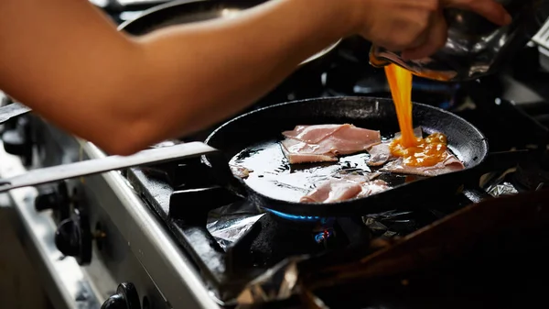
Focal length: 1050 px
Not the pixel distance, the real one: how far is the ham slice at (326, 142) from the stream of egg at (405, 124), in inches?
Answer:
3.2
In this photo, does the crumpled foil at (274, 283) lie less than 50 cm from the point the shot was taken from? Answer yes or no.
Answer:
No.
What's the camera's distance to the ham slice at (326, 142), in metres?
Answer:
1.043
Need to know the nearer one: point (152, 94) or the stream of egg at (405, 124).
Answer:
point (152, 94)
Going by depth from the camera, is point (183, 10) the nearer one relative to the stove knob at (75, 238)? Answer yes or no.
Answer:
No.
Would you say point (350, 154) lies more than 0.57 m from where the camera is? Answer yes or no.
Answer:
Yes.
